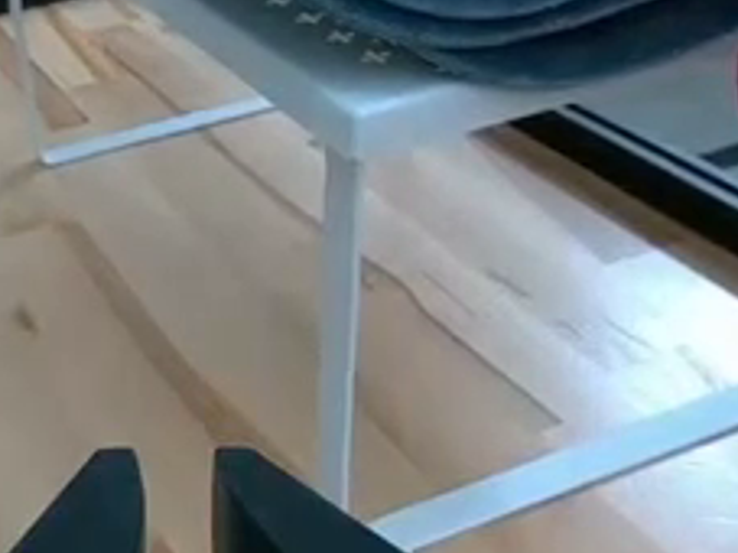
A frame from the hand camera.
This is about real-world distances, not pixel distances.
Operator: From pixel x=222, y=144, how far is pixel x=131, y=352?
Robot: Roughly 185 mm.
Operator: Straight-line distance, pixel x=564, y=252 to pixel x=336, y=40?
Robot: Roughly 247 mm.
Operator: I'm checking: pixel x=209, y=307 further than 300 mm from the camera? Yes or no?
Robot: Yes.
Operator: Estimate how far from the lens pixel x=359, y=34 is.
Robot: Roughly 264 mm.
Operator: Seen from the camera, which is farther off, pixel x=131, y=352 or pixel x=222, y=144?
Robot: Pixel x=222, y=144.
